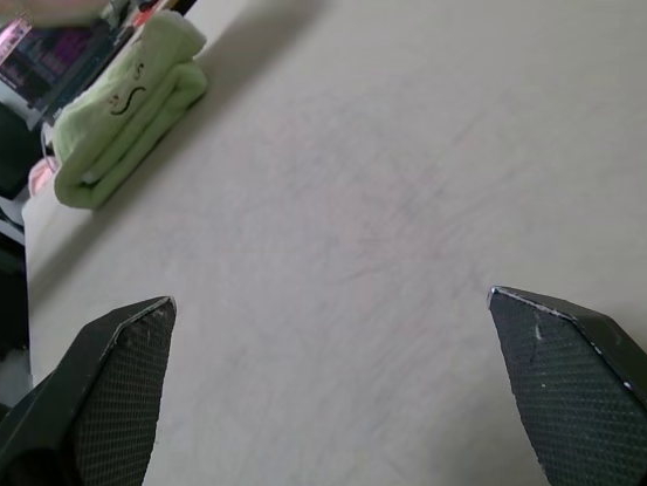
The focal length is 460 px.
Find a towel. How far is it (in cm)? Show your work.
Pixel: (146, 90)
Opposite edges: (55, 188), (197, 31)
Size in the image = sqrt((197 - 55)^2 + (188 - 31)^2) = 212 px
Actual size ≈ 16.9 cm
Distance = focal length * actual size / size in the image = 460 * 16.9 / 212 = 36.7 cm
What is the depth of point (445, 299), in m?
0.124
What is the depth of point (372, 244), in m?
0.153
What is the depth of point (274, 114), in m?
0.260
